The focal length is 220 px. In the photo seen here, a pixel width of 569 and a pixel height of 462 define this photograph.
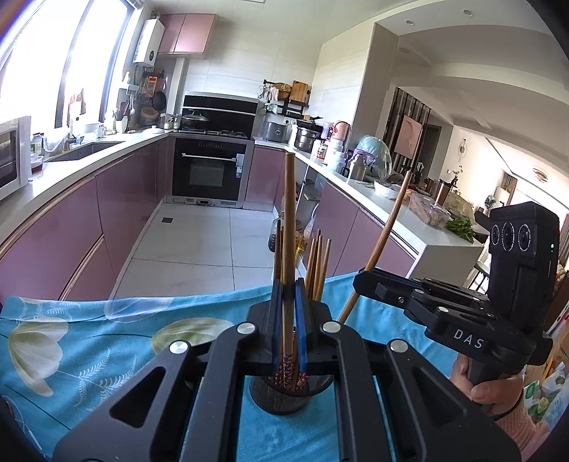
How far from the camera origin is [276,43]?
2041 mm

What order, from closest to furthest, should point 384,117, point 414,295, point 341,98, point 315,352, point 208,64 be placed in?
point 315,352
point 414,295
point 341,98
point 208,64
point 384,117

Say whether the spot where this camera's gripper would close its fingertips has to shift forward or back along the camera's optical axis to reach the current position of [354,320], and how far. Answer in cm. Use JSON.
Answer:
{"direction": "forward", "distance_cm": 25.9}

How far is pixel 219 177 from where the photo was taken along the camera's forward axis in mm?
2255

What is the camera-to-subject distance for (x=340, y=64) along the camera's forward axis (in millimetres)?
1743

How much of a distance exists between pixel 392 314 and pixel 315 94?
267.4 cm

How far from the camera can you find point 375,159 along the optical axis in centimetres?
137.3

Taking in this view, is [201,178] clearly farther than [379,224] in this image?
Yes

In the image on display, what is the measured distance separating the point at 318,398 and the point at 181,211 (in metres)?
2.25

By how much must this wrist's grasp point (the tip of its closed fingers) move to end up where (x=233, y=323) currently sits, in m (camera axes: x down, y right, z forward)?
(0.121, -0.088, 0.200)

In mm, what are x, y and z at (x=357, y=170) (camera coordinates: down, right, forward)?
(-374, 451, 1312)

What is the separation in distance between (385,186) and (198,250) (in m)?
1.43

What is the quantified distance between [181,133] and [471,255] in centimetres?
252.2

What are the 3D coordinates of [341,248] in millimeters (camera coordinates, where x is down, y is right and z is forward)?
(101, 293, 1152)

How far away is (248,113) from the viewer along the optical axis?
7.726 ft

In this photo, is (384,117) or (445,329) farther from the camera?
(384,117)

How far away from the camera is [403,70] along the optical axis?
217.7 centimetres

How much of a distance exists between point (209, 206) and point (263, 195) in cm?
63.6

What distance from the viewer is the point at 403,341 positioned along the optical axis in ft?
0.22

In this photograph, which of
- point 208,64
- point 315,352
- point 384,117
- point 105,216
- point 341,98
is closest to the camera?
point 315,352

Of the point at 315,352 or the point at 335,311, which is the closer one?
the point at 315,352

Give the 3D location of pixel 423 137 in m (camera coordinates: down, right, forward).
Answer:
(-1.802, 2.690, 3.409)

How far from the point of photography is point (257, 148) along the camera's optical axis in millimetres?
2190

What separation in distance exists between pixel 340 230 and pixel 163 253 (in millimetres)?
1301

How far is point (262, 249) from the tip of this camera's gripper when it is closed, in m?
1.78

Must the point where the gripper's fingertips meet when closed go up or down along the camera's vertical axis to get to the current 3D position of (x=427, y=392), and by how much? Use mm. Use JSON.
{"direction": "down", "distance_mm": 18}

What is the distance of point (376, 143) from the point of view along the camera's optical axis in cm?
149.5
